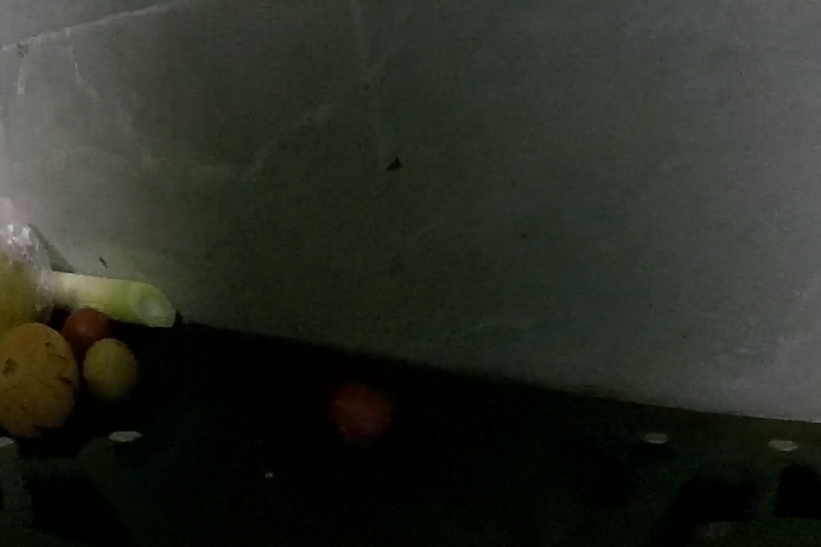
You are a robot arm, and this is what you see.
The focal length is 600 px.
the small red tomato-like fruit at <362, 415> real width ... 2.2 centimetres.
the small red tomato-like fruit at <362, 415> distance from viewpoint ... 20.2 centimetres.
